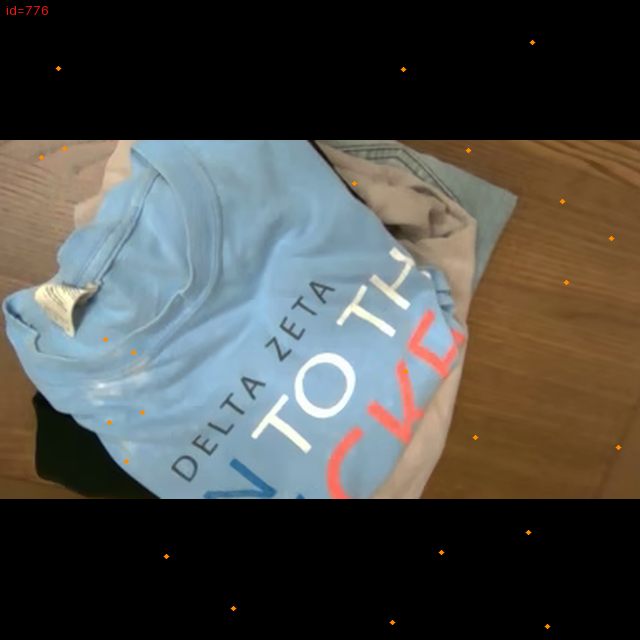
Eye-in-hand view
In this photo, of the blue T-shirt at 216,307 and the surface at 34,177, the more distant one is the surface at 34,177.
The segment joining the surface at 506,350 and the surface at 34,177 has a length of 40 cm.
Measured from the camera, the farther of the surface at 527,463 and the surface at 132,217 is the surface at 527,463.
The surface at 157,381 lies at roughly 31 cm from the camera.
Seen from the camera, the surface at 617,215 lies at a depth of 44 cm.
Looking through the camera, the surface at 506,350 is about 46 cm away.
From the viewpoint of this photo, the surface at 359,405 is 31 cm away.
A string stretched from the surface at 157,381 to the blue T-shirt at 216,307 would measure 5 cm.
